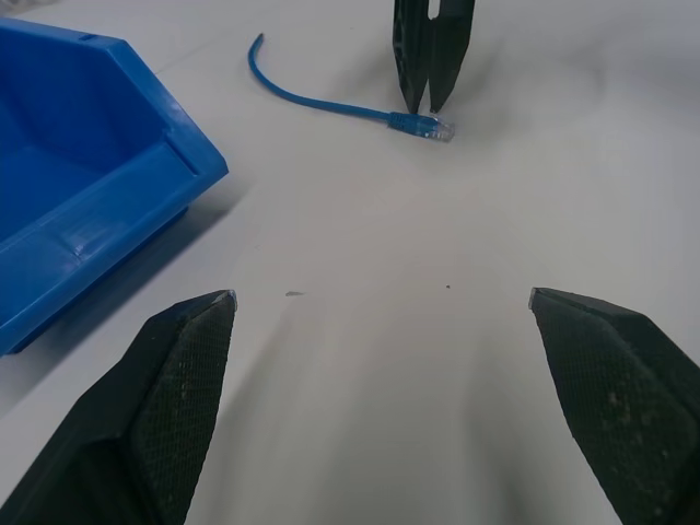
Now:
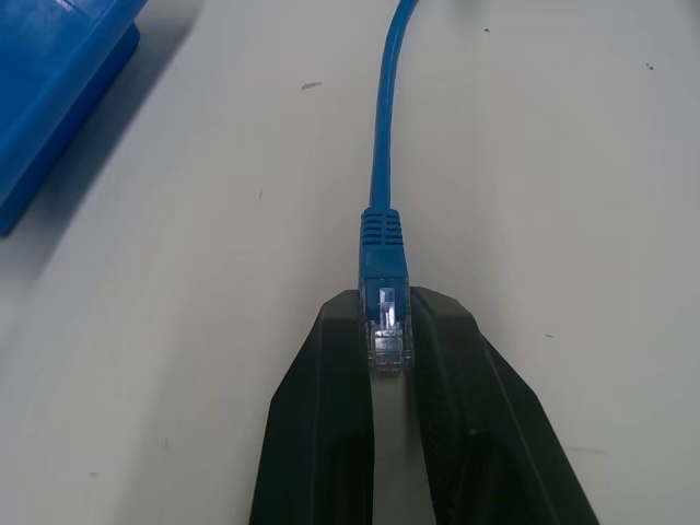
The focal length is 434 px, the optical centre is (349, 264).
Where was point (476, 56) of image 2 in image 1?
[435, 305]
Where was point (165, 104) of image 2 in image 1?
[181, 274]
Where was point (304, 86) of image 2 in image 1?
[289, 293]
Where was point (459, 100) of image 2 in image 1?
[406, 343]
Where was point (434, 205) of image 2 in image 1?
[350, 439]
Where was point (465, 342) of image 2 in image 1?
on the gripper
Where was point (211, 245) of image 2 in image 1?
hidden
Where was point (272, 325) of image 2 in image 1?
hidden
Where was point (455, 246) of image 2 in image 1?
[353, 486]
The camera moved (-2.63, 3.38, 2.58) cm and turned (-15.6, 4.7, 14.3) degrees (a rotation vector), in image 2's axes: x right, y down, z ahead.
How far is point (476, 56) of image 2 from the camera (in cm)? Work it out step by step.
Match in image 1: (435, 305)
Lens distortion: small
Corrected for the turn = (435, 305) rotated by (15.6, -4.7, -14.3) degrees = (392, 169)
Shift in y = 169 - 56 = 113 px
Pixels from centre = 169 - 264 = -95 px
Depth = (focal length * move down - pixels from centre * move ahead) / shift = (434 * 3.38 - (-95) * 2.58) / 113 = (1466.92 - (-245.1)) / 113 = 1712.02 / 113 = 15.2 cm
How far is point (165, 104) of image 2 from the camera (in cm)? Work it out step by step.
Match in image 1: (181, 274)
Lens distortion: small
Corrected for the turn = (181, 274) rotated by (15.6, -4.7, -14.3) degrees = (128, 202)
Shift in y = 202 - 104 = 98 px
Pixels from centre = 202 - 264 = -62 px
Depth = (focal length * move down - pixels from centre * move ahead) / shift = (434 * 3.38 - (-62) * 2.58) / 98 = (1466.92 - (-159.96)) / 98 = 1626.88 / 98 = 16.6 cm
